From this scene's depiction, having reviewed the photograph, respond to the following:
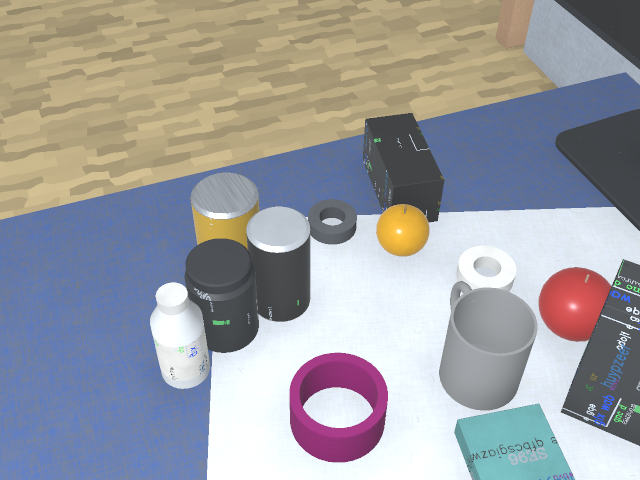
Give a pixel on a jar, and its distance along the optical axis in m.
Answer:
(224, 293), 0.795 m

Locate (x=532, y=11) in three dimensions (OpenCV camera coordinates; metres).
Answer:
(0.666, -0.716, 2.524)

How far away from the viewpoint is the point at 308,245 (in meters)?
0.83

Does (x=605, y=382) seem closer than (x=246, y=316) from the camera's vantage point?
Yes

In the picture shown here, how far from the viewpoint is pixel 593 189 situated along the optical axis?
105.3cm

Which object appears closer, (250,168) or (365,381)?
(365,381)

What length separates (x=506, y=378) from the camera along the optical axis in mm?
783

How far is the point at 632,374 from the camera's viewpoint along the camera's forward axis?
28.91 inches

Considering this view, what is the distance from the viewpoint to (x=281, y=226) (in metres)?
0.83

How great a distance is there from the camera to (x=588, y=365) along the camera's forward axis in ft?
2.48

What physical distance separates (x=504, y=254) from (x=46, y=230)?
556mm

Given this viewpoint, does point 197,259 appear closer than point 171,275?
Yes

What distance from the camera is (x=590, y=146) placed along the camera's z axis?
43.20 inches

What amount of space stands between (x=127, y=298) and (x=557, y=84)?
192.4 centimetres

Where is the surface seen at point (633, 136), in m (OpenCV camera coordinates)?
(0.433, -0.143, 1.113)

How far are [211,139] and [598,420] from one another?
169.0cm

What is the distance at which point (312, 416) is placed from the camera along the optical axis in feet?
2.67

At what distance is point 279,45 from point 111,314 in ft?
6.21
